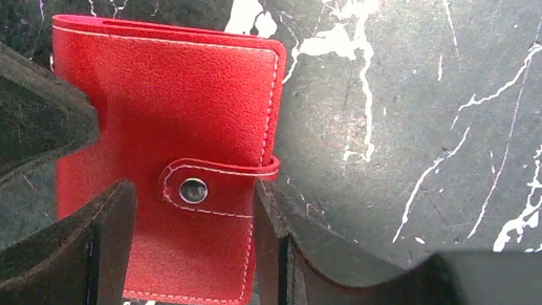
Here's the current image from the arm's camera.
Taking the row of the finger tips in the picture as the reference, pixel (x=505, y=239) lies below it.
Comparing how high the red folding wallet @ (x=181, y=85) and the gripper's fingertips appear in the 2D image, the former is higher.
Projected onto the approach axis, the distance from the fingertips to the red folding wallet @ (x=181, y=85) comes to 0.025 metres.
